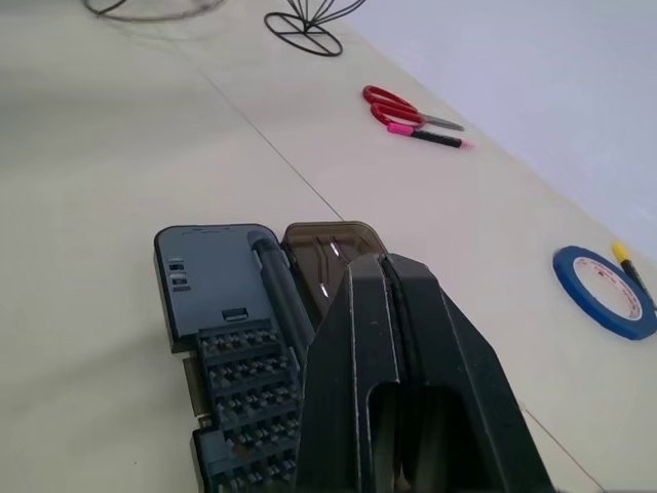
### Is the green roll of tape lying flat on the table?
It's lying flat, but the tape is blue, not green.

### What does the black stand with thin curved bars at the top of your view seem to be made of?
It seems to be made of metal wire.

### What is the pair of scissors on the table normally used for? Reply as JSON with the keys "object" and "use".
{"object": "scissors", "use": "cutting things such as paper or tape"}

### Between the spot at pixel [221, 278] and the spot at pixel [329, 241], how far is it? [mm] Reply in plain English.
The spot at pixel [329, 241] and the spot at pixel [221, 278] sit about 101 millimetres from each other.

